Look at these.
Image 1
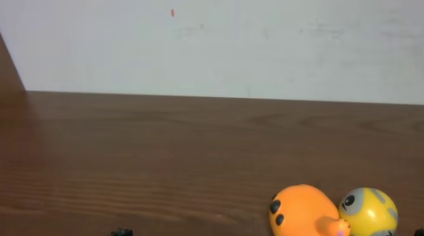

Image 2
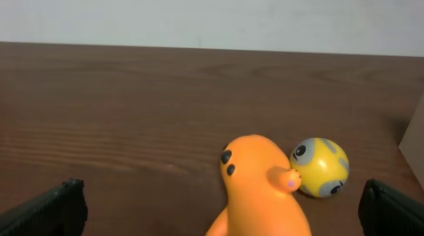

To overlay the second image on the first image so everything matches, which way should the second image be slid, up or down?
down
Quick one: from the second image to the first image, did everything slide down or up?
down
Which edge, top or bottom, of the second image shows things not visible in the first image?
bottom
